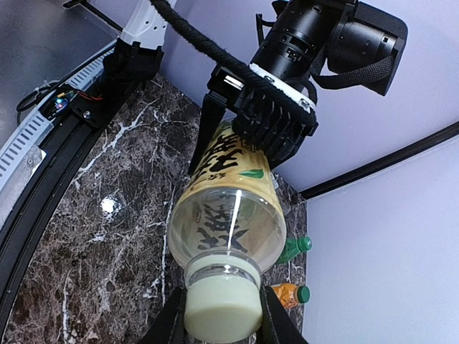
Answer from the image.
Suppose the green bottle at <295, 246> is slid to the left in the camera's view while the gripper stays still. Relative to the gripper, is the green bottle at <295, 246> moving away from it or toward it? toward it
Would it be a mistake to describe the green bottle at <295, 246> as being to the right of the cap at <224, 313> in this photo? no
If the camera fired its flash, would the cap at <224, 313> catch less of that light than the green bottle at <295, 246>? no
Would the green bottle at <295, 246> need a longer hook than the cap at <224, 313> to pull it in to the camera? yes
